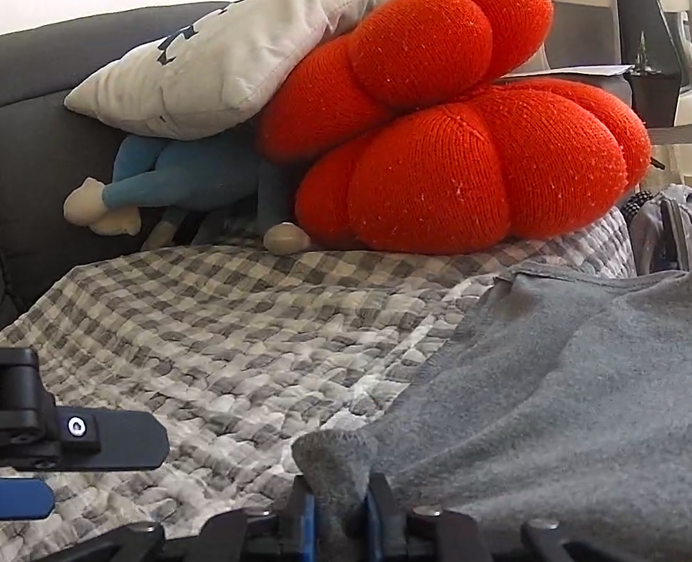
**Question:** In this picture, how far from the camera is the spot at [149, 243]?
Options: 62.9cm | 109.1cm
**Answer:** 62.9cm

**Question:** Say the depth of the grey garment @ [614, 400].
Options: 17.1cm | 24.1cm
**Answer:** 17.1cm

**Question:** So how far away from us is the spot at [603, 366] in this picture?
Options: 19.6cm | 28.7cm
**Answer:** 19.6cm

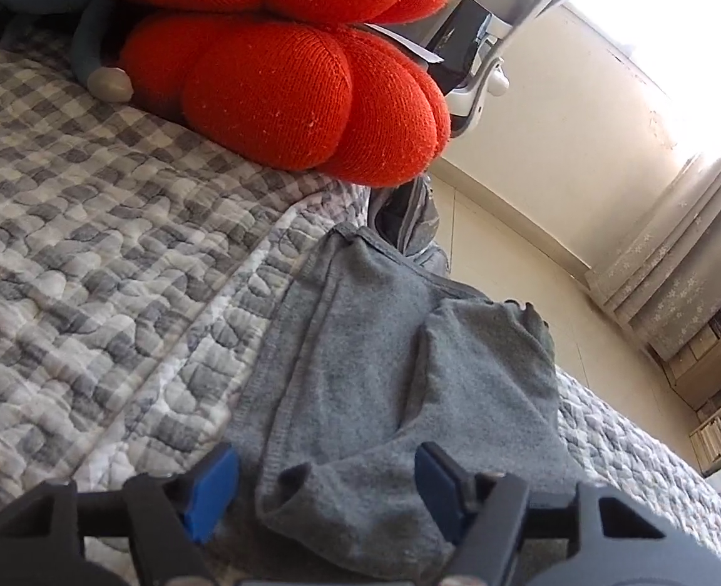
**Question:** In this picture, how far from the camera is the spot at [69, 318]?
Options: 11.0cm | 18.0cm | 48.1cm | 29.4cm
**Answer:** 18.0cm

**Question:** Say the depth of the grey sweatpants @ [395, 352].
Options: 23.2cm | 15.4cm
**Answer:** 23.2cm

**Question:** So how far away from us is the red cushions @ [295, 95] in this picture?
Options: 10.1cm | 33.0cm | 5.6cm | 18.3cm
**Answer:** 33.0cm

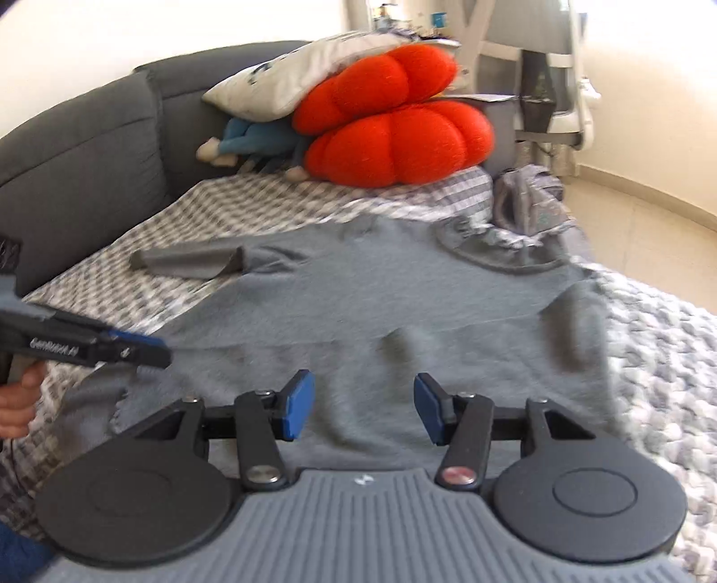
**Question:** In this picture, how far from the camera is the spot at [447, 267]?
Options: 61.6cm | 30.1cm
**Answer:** 30.1cm

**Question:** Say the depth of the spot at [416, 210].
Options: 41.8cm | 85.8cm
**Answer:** 41.8cm

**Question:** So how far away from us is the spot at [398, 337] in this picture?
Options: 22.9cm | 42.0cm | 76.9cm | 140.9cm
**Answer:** 22.9cm

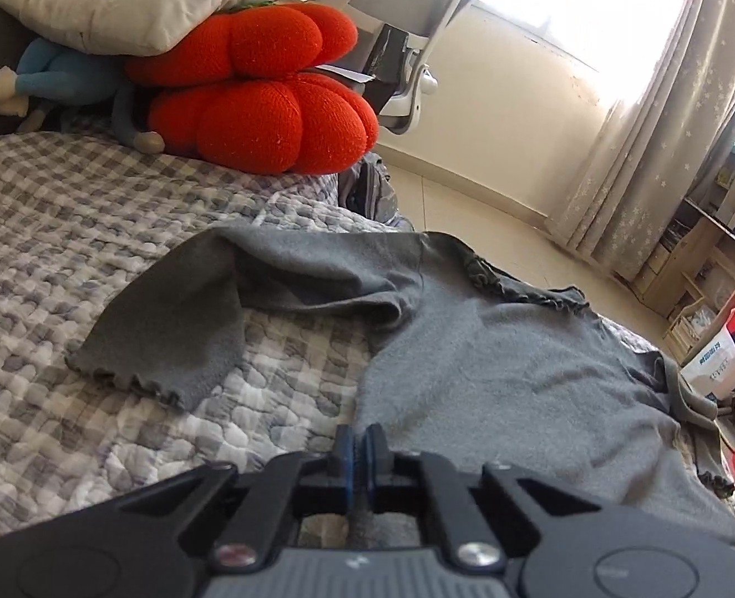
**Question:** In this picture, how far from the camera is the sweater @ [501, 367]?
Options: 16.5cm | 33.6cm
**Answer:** 33.6cm

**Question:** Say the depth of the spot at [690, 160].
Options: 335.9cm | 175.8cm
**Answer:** 175.8cm

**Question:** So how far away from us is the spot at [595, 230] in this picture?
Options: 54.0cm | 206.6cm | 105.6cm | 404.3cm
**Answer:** 206.6cm

